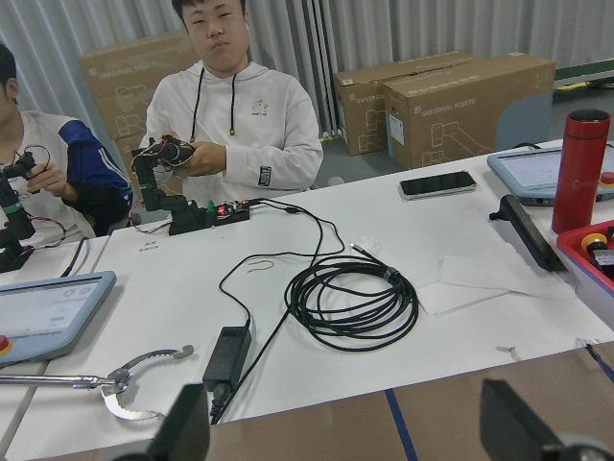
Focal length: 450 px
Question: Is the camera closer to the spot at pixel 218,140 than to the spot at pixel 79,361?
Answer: no

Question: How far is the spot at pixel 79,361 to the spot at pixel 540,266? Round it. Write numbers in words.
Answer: eighty centimetres

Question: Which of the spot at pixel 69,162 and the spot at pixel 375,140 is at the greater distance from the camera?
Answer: the spot at pixel 375,140

